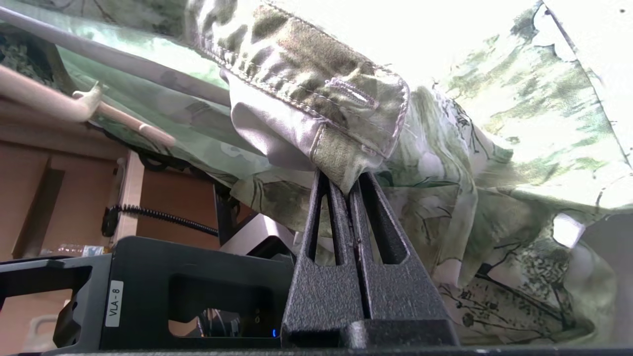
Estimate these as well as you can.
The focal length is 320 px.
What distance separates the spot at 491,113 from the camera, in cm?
23.2 centimeters
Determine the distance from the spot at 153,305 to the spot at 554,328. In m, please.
0.310 meters
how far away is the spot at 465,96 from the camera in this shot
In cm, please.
25.2 centimeters
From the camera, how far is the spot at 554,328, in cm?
18.0 centimeters
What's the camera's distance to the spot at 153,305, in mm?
292 millimeters
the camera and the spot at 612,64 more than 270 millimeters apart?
no
